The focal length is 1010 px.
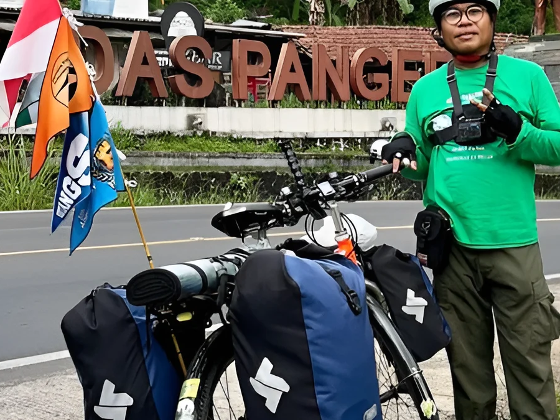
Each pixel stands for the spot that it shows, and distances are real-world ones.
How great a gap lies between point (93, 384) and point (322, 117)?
70.6ft

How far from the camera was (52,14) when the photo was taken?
3833mm

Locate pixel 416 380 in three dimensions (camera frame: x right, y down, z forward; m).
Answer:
(0.47, 0.59, 3.50)

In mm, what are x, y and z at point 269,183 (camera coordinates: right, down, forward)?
(-208, -510, 19343)

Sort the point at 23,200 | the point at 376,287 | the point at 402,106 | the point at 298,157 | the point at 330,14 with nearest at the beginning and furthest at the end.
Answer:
the point at 376,287, the point at 23,200, the point at 298,157, the point at 402,106, the point at 330,14

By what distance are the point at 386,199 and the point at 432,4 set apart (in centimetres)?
1634

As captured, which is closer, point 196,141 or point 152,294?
point 152,294

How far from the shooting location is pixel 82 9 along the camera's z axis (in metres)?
24.7

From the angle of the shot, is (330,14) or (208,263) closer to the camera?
(208,263)

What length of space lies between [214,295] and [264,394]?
0.45 m

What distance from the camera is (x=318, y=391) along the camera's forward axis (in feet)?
9.64

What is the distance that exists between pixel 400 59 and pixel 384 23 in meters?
6.52

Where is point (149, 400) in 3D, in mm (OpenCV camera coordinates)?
(-422, 613, 3260)

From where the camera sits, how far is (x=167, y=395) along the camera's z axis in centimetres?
333

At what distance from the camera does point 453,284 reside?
397 cm

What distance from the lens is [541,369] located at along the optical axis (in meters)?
3.82

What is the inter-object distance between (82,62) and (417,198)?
17.1m

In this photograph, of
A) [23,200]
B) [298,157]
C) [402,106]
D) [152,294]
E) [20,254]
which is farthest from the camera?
[402,106]

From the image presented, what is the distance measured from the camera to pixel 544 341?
381cm

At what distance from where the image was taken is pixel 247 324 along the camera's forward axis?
300 cm

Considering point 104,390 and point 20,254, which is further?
point 20,254

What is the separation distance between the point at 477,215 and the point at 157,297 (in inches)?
53.9

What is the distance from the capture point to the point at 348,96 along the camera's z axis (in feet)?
82.5
